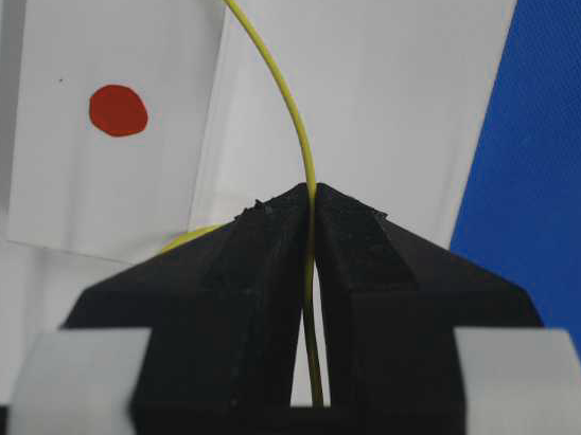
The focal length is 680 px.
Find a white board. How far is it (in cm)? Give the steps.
Location: (122, 11)
Edge pixels: (20, 83), (207, 100)
Apparent span = sqrt((207 - 20)^2 + (100 - 83)^2) = 188 px
Physical span: about 5.3 cm
Distance = focal length * physical span / apparent span = 680 * 5.3 / 188 = 19.2 cm
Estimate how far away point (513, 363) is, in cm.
6.7
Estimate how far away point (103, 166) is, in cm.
20.0
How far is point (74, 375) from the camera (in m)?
0.065
